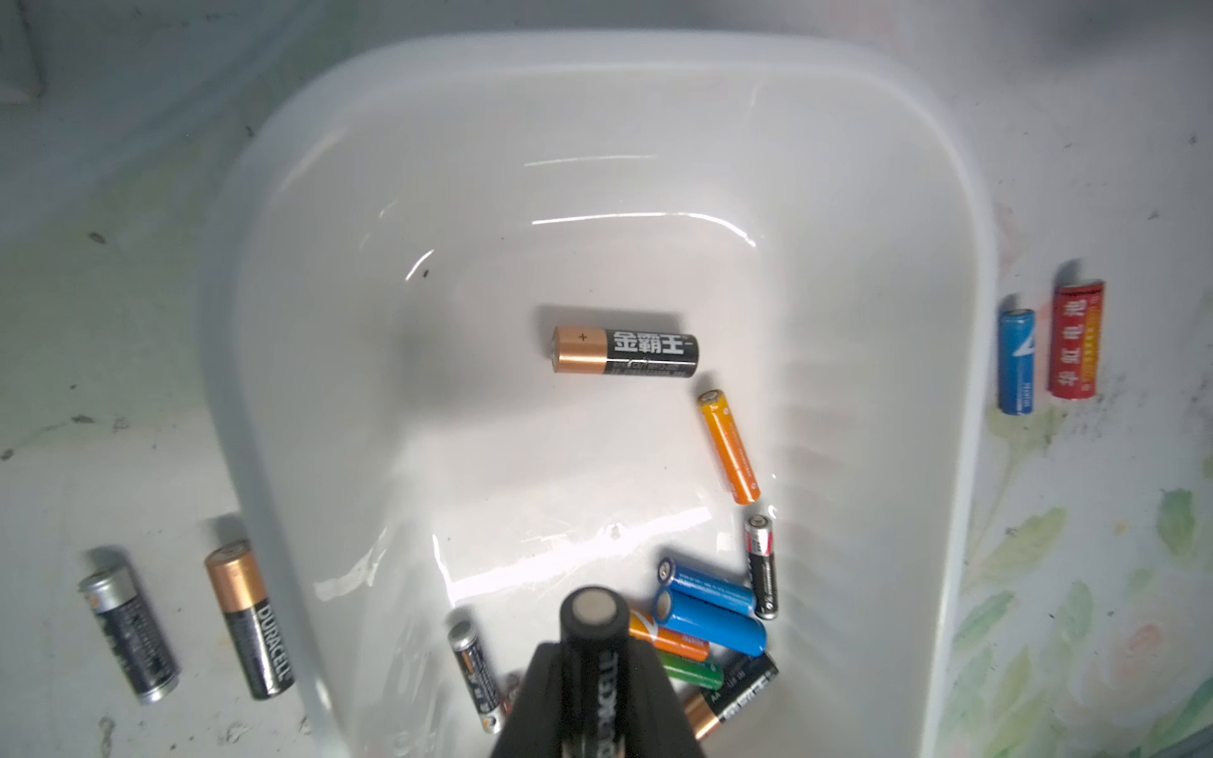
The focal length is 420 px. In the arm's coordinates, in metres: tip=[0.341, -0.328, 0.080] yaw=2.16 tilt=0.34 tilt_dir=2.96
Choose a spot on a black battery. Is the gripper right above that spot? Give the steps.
Black battery: pixel (591, 662)
Spot straight below the gripper: (594, 645)
Gap right in the image ≈ -0.004 m
Gap up in the image ≈ 0.010 m (measured in the arm's xy plane; from this camera angle, the point appears below the landing spot)
Image right, in the arm's axes = (cos(yaw), sin(yaw)) = (cos(2.16), sin(2.16)) = (-0.556, 0.831)
Image up, in the arm's axes = (-sin(yaw), cos(yaw)) = (-0.831, -0.556)
Move = gap right × image right + gap up × image up = -0.004 × (-0.556, 0.831) + 0.010 × (-0.831, -0.556) = (-0.006, -0.009) m
Target = tip + move = (0.341, -0.328) + (-0.006, -0.009) = (0.335, -0.337) m
Distance to move = √((-0.006)² + (-0.009)²) = 0.011 m
Lined up (within 0.02 m)? 0.011 < 0.02, so yes
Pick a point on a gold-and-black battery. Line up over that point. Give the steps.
Gold-and-black battery: pixel (624, 351)
Spot straight below the gripper: (594, 645)
Gap right in the image ≈ 0.021 m
Gap up in the image ≈ 0.055 m
Image right, in the arm's axes = (cos(yaw), sin(yaw)) = (cos(2.16), sin(2.16)) = (-0.556, 0.831)
Image up, in the arm's axes = (-sin(yaw), cos(yaw)) = (-0.831, -0.556)
Move = gap right × image right + gap up × image up = 0.021 × (-0.556, 0.831) + 0.055 × (-0.831, -0.556) = (-0.057, -0.013) m
Target = tip + move = (0.341, -0.328) + (-0.057, -0.013) = (0.284, -0.341) m
Distance to move = √((-0.057)² + (-0.013)²) = 0.058 m
Already lined up (within 0.02 m)? 0.058 ≥ 0.02, so no
